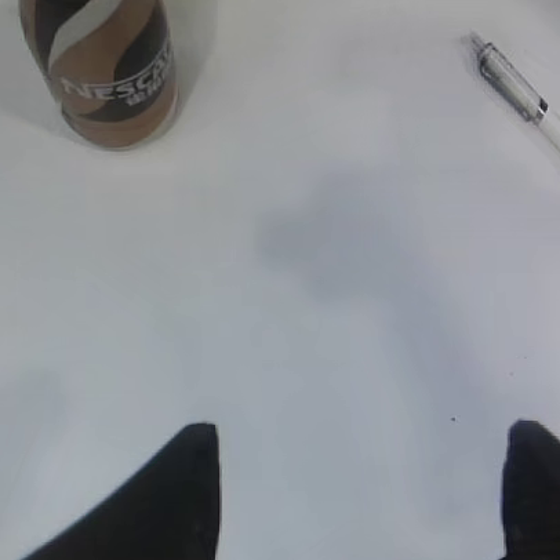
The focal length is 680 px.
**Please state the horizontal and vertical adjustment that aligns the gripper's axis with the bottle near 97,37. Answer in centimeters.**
left by 9.9 centimeters, up by 7.0 centimeters

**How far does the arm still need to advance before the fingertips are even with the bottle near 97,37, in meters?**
0.174 meters

